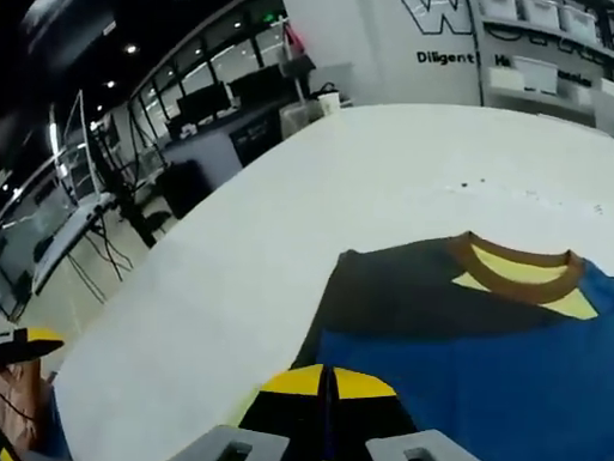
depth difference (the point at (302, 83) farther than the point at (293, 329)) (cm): 196.4
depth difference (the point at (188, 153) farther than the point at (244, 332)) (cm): 192.9
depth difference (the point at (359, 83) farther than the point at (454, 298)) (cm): 183.1
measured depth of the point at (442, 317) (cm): 16.0
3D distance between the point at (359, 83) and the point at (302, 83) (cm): 54.9
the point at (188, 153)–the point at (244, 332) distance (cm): 235.3
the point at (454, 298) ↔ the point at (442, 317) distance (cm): 2.1
